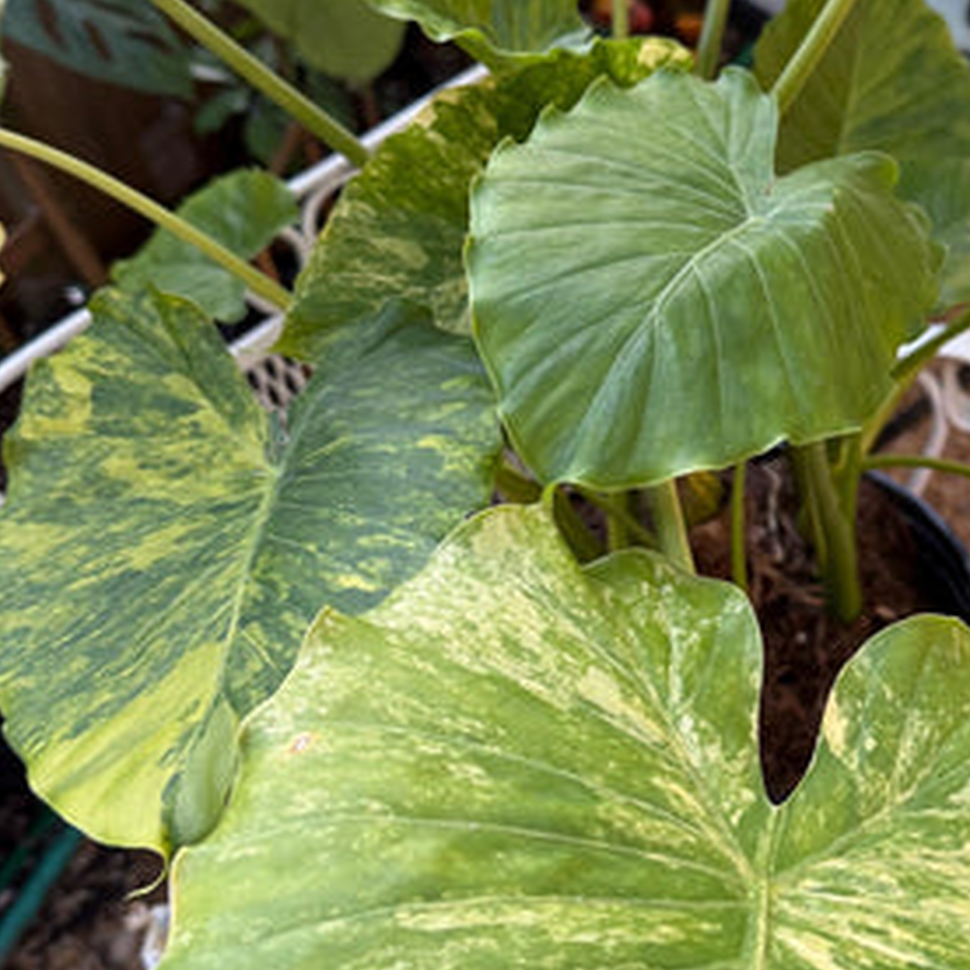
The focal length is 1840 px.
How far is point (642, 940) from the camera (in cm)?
54.4
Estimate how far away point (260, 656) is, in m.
0.668
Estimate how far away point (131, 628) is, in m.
0.697
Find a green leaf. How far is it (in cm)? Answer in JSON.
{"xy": [204, 544], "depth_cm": 72.3}
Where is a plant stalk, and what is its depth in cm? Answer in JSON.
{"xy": [183, 12], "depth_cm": 77.8}
